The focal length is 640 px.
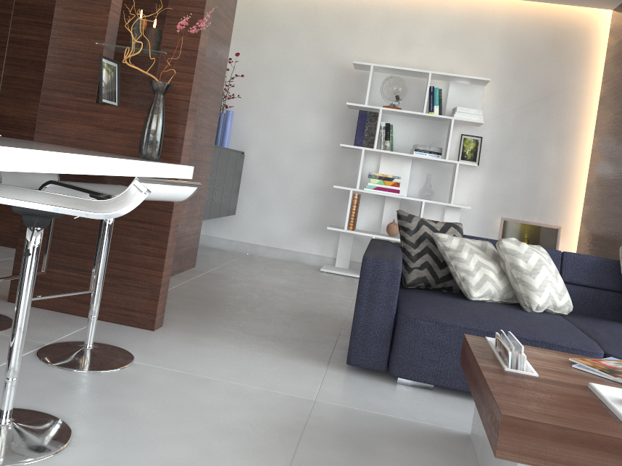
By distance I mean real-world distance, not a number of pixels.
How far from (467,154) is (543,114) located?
73 cm

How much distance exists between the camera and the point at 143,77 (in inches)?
163

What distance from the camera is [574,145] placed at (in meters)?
5.46

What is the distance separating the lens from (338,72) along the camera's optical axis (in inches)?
223

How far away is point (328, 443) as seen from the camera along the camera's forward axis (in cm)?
205

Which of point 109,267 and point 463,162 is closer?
point 109,267

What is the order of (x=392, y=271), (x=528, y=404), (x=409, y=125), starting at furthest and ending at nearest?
(x=409, y=125)
(x=392, y=271)
(x=528, y=404)

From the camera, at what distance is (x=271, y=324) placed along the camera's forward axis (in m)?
3.42

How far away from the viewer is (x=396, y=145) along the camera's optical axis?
5.65m

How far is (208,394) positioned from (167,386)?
15cm

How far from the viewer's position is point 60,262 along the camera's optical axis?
2.97m

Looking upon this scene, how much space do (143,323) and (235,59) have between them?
11.4 ft

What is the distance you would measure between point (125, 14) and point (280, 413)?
3.02m

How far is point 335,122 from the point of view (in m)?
5.71

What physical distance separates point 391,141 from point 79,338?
3447 millimetres

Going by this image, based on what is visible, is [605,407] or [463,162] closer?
[605,407]

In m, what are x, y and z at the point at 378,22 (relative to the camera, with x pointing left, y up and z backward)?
(-0.60, 1.89, -5.59)

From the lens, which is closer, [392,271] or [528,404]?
[528,404]

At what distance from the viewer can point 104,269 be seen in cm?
243

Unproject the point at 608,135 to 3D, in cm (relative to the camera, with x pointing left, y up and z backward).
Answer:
(-230, 76, -494)

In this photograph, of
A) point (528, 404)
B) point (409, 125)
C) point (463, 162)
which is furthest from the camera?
point (409, 125)

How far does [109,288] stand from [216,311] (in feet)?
2.30

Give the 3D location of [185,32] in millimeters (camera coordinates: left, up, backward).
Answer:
(568, 906, -2822)
